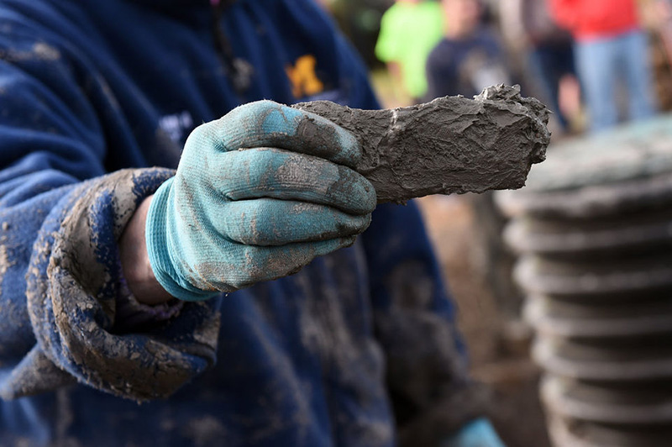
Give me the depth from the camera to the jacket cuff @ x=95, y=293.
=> The jacket cuff @ x=95, y=293 sits about 69 centimetres away.
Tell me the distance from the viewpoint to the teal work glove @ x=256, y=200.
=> The depth is 64 centimetres.
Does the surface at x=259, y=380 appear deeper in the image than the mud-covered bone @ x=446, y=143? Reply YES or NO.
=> YES
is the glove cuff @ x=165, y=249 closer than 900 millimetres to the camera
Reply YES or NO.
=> YES
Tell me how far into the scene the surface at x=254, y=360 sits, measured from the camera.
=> I'd estimate 87 centimetres.
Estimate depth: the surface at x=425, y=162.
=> 73 centimetres.
